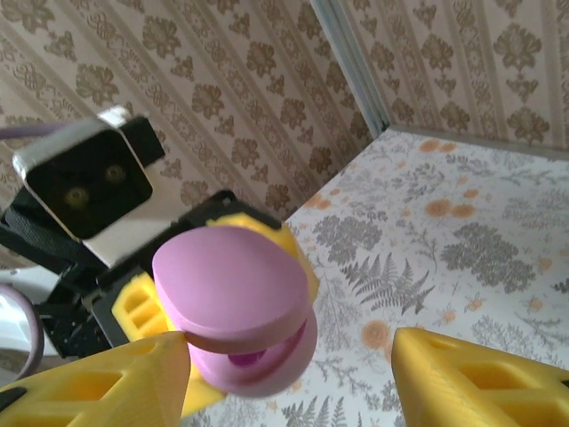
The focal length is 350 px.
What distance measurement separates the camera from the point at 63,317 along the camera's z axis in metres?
0.258

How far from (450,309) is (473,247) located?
0.103m

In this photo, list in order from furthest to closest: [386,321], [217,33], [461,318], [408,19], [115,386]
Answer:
[217,33] → [408,19] → [386,321] → [461,318] → [115,386]

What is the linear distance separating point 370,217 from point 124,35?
1.768ft

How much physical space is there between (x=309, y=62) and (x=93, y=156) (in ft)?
2.308

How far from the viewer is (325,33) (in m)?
0.754

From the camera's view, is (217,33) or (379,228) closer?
(379,228)

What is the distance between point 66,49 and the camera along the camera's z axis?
562mm

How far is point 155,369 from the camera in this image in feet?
0.237

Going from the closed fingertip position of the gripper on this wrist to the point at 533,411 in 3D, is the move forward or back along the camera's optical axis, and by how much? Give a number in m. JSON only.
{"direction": "back", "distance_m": 0.035}

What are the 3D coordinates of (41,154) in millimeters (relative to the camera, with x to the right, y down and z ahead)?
(-96, -23, 134)

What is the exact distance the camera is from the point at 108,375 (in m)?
0.071

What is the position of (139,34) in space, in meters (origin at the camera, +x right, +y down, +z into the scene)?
(-0.259, -0.313, 0.601)

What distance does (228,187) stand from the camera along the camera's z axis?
30.72 inches

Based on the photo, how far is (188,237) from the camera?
12.1 cm

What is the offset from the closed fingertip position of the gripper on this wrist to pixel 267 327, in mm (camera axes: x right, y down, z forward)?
(-6, -6, -4)

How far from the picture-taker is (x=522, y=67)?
511mm

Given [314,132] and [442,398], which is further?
[314,132]

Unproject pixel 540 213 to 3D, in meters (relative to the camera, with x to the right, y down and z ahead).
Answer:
(0.349, 0.000, 0.474)

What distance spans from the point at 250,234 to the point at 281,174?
705mm

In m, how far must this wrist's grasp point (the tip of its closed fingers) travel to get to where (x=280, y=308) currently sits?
0.010

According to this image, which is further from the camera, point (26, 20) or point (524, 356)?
point (26, 20)

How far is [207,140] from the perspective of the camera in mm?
717

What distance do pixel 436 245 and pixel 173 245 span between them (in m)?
0.487

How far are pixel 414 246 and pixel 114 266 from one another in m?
0.473

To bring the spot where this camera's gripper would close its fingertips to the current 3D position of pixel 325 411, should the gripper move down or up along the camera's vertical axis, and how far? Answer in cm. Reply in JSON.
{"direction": "down", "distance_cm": 21.5}

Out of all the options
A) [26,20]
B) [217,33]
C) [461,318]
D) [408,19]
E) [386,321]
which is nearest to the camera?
[461,318]
